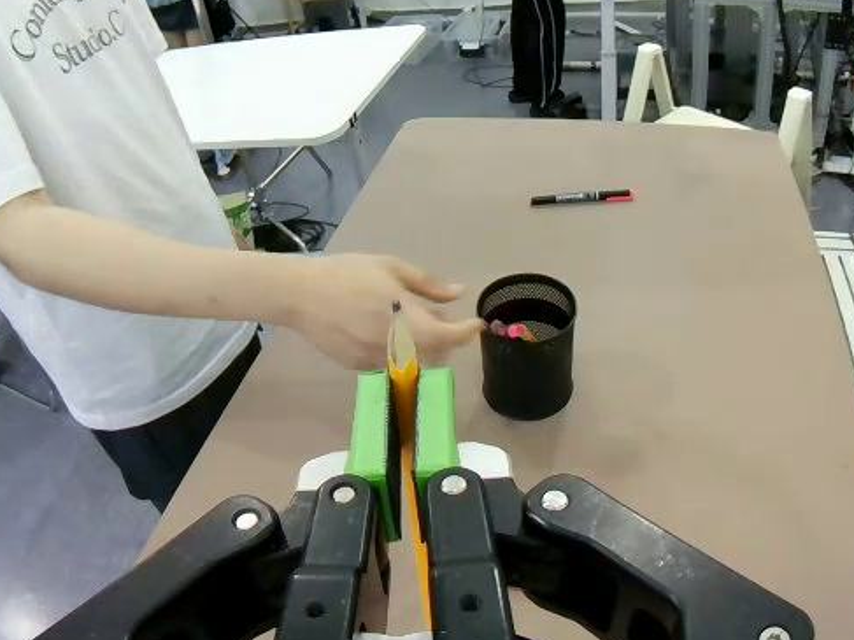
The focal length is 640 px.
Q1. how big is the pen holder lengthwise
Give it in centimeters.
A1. The longest side of the pen holder is approximately 12.7cm.

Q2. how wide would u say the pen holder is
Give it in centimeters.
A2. The pen holder has a width of 7.4cm.

